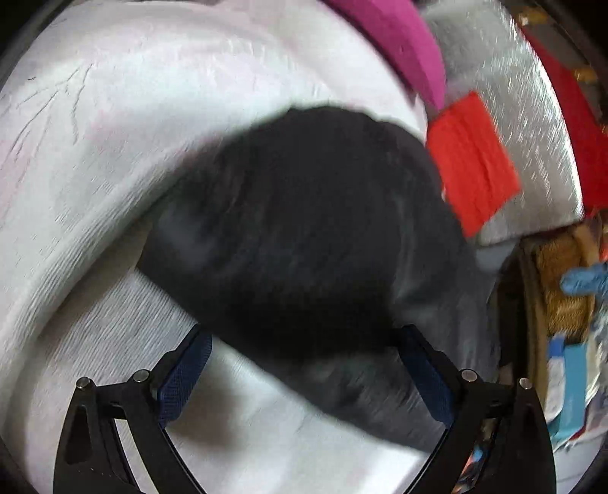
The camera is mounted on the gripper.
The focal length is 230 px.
**what is distance of the red cushion at (471,163) to the camera**
20.4 inches.

**camera to point (420,113) distance pls**
13.8 inches.

**Compare the depth of point (170,323) and point (229,75); which is closer to the camera?**
Point (170,323).

**At what distance from the camera does point (122,344) appear?**
3.2 inches.

**In terms of depth, which comes first from the camera: point (325,71) or point (490,178)?**
Point (325,71).

